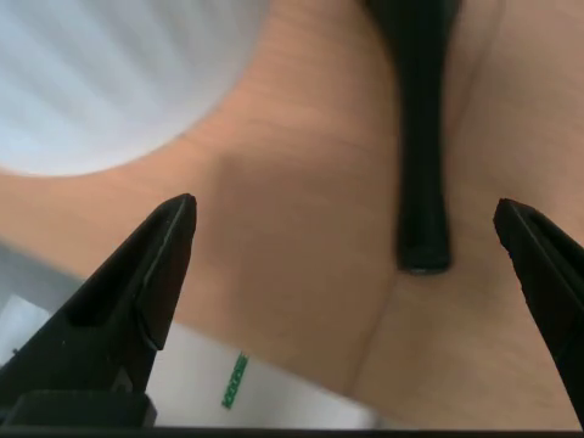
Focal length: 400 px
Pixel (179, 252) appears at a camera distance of 0.111 m.
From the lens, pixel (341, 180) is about 0.171 m away.
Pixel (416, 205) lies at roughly 0.157 m from the camera.
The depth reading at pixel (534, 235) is 0.100 m.
